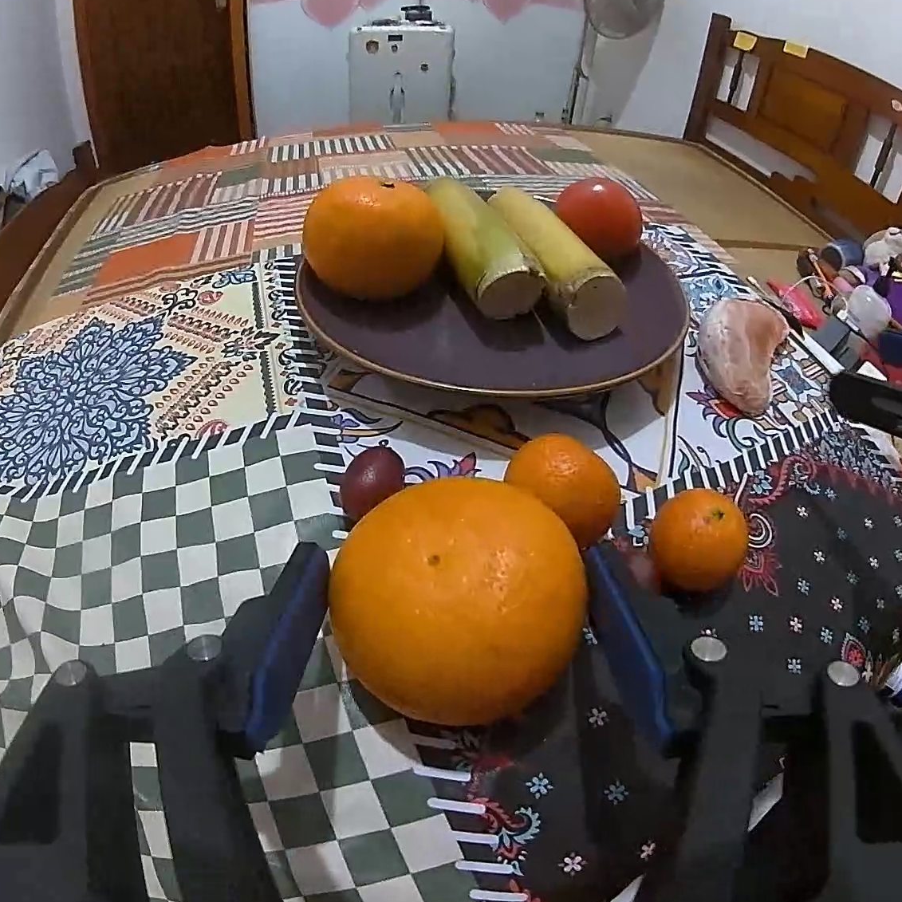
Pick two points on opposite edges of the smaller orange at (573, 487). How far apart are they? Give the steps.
Real span ≈ 3.5 cm
Opposite edges: (525, 444), (612, 522)
Span in the image = √((612 − 525)² + (522 − 444)²) = 117 px
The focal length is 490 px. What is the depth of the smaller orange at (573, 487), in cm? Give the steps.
Distance = focal length × real span ÷ span in the image = 490 × 3.5 ÷ 117 = 14.7 cm
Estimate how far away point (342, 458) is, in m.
0.180
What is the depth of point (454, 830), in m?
0.095
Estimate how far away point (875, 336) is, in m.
0.486
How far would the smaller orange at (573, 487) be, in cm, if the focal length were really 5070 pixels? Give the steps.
Distance = focal length × real span ÷ span in the image = 5070 × 3.5 ÷ 117 = 151.7 cm
